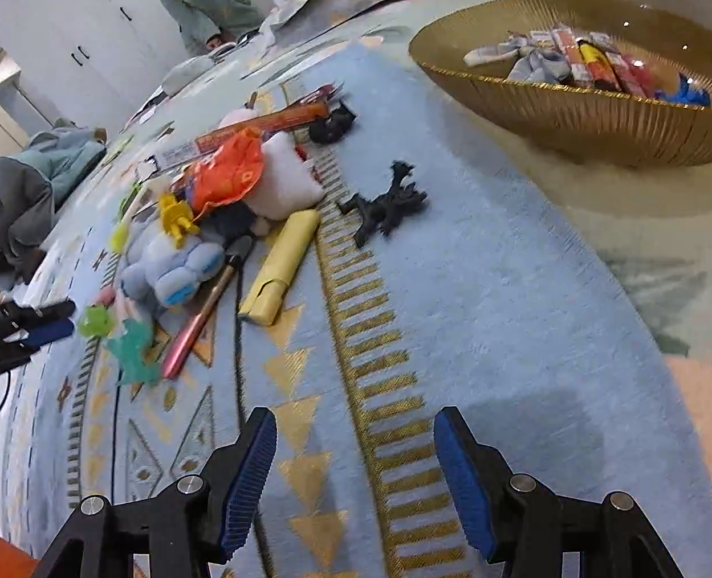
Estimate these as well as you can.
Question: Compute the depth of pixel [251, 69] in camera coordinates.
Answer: Approximately 62.2 cm.

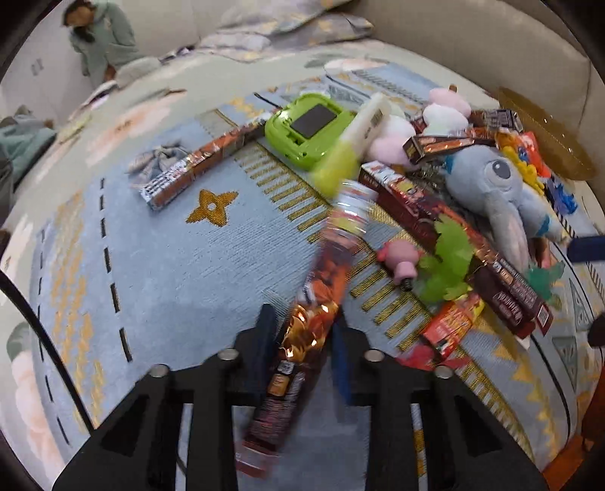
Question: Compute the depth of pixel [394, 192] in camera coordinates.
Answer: Approximately 14.2 cm.

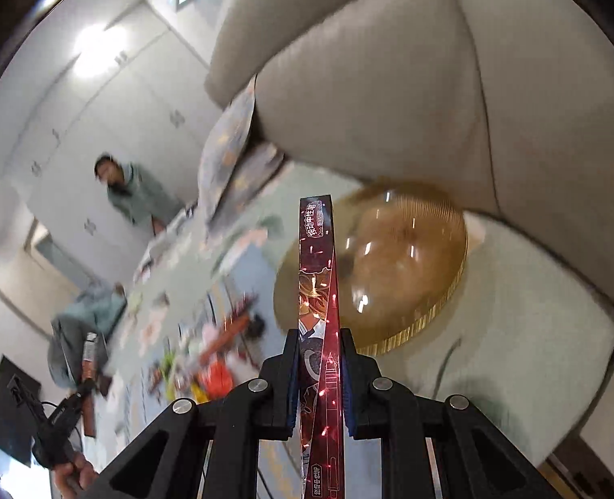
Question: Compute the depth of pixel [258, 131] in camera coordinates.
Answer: Approximately 81.5 cm.

